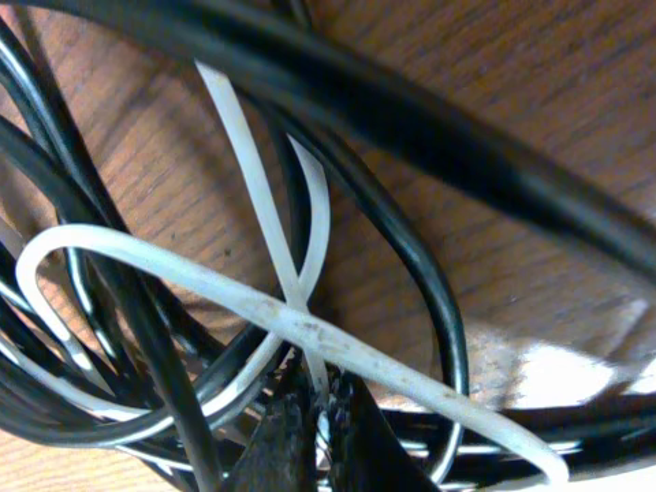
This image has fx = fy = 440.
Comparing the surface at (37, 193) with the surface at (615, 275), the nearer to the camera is the surface at (615, 275).
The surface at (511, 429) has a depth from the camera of 8.0 cm.
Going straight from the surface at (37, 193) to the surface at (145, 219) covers 3.4 cm.
